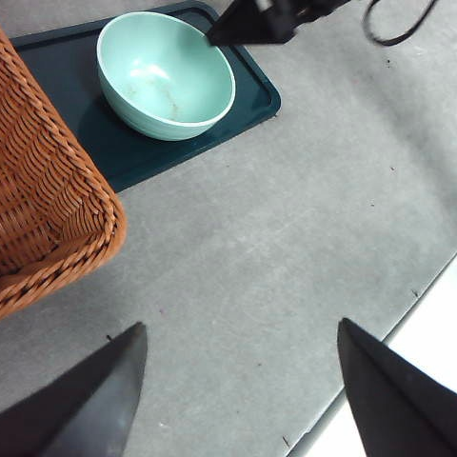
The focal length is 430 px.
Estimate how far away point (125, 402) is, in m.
0.10
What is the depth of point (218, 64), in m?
0.41
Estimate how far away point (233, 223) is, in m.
0.40
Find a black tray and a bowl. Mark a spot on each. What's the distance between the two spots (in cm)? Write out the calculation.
Black tray: at (60, 57), depth ≈ 39.5 cm
Bowl: at (168, 83), depth ≈ 43.0 cm
Gap in the image plane ≈ 9.2 cm
Depth gap = 43.0 − 39.5 = 3.5 cm
Total distance = √(gap in the image plane² + depth gap²) = √(9.2² + 3.5²) = 9.8 cm
